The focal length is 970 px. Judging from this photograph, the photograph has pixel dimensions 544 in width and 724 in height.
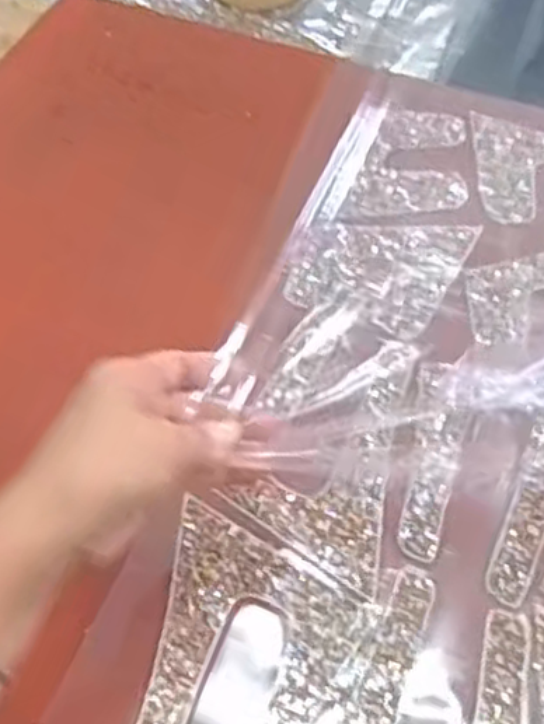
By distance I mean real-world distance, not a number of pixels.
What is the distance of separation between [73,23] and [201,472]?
468mm

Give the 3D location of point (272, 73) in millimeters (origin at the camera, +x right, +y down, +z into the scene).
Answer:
(1, -217, 736)

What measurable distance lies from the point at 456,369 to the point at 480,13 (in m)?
0.558

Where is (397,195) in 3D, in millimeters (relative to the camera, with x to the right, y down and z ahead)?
(85, -113, 659)

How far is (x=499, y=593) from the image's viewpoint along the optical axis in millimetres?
500

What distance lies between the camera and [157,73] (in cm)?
74.0

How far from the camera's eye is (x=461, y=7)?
3.119 ft

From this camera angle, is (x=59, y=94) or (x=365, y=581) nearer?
(x=365, y=581)

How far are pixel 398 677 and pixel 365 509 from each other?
9.2 centimetres

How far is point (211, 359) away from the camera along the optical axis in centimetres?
46.4

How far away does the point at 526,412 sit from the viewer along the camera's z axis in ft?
1.837

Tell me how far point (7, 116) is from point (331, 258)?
27.8 centimetres

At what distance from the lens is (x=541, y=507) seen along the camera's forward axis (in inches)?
20.65

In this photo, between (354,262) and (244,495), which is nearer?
(244,495)

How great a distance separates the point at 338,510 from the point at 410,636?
78 millimetres

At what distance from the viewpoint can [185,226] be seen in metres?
0.715

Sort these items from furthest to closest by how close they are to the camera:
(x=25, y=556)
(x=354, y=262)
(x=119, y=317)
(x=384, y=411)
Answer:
(x=119, y=317) → (x=354, y=262) → (x=384, y=411) → (x=25, y=556)

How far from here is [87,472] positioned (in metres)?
0.392

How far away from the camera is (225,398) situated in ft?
1.510

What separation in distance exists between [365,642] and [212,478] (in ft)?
0.402

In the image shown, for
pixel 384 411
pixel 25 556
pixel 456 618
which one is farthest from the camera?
pixel 384 411

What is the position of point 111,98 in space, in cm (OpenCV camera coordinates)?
(-12.0, -19.7, 73.2)

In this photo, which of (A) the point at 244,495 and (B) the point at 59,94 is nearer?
(A) the point at 244,495
